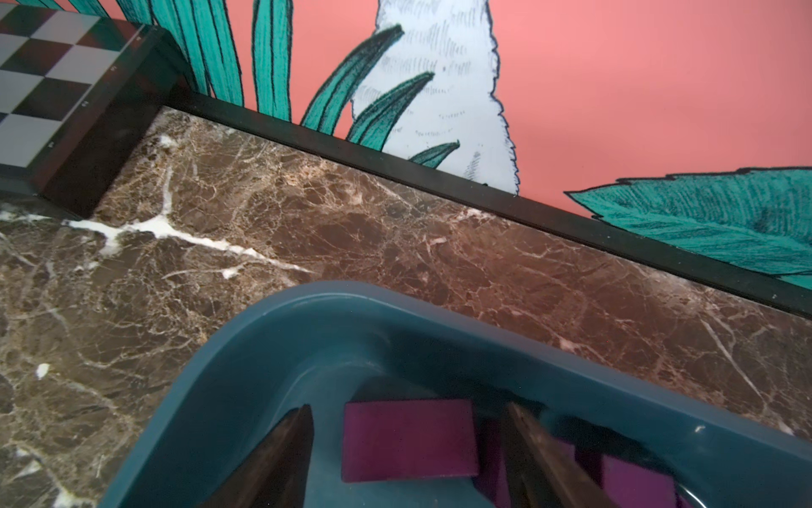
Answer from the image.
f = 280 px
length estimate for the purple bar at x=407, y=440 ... 2 inches
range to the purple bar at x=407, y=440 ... 5 inches
